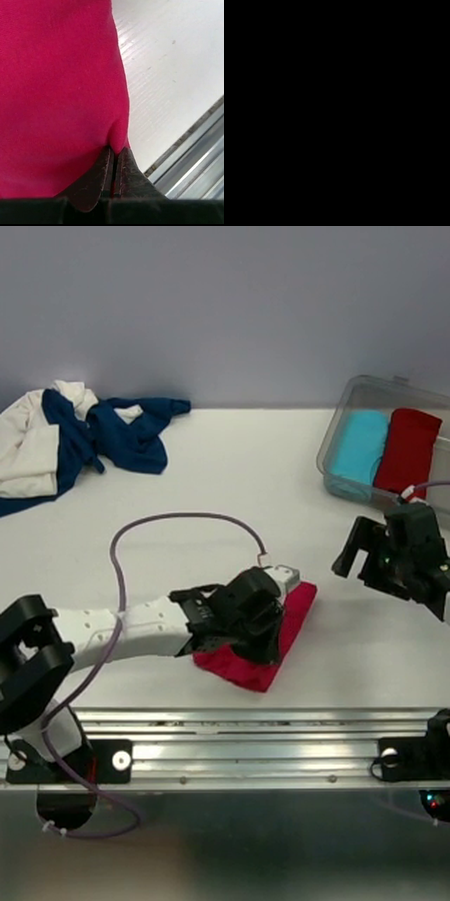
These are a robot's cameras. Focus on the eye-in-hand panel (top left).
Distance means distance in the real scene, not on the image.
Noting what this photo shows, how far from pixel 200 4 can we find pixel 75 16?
121 millimetres

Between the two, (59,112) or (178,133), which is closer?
(59,112)

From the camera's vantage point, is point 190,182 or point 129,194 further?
point 190,182

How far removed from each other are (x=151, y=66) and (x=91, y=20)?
0.258 ft

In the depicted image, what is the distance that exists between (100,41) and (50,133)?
56 millimetres

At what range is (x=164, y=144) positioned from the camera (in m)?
0.224

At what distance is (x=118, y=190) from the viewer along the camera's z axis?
83 mm

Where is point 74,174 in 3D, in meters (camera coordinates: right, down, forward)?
(-0.022, 0.038, 0.150)

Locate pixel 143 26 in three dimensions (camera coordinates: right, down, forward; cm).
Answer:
(2.3, -6.2, 18.5)

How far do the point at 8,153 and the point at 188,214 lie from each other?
0.125m

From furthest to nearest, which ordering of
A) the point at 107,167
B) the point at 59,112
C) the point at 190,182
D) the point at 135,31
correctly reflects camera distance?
1. the point at 190,182
2. the point at 135,31
3. the point at 59,112
4. the point at 107,167

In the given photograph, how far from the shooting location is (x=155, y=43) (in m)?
0.193

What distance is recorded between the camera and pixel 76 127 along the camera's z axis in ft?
0.455

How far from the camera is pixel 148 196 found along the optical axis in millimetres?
75

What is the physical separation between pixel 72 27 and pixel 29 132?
59 mm

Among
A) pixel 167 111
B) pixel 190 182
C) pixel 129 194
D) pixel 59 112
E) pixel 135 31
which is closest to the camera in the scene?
pixel 129 194

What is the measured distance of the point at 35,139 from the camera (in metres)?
0.137

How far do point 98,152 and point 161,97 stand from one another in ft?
0.287

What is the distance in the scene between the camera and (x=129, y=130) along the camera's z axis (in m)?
0.204

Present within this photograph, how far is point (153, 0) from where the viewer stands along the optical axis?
18.4cm

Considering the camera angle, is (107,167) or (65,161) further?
(65,161)

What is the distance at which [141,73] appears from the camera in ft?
0.639

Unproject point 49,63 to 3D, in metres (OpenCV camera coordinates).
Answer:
(-0.031, -0.024, 0.129)
